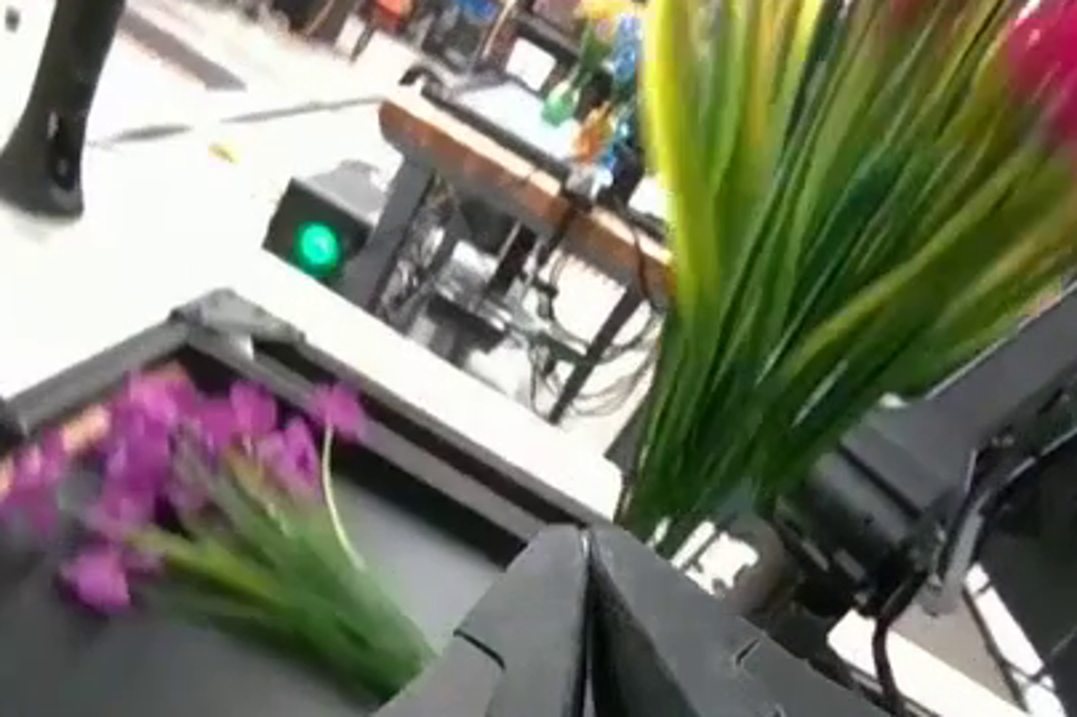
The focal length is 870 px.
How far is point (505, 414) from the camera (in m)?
0.603
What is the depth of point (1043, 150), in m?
0.114
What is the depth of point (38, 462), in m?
0.338
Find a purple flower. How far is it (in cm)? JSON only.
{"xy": [337, 411], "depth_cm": 44.4}
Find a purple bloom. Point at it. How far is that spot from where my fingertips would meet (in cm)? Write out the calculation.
Where the fingertips would meet: pixel (591, 570), depth ≈ 11.0 cm
Purple bloom: pixel (41, 462), depth ≈ 34.0 cm
Ahead = object depth - fingertip depth = 34.0 - 11.0 = 23.0 cm
Right of the fingertips ≈ -19.6 cm
Down from the fingertips ≈ -0.2 cm
Distance = sqrt(ahead^2 + right^2 + down^2) = sqrt(23.0^2 + (-19.6)^2 + (-0.2)^2) = 30.2 cm
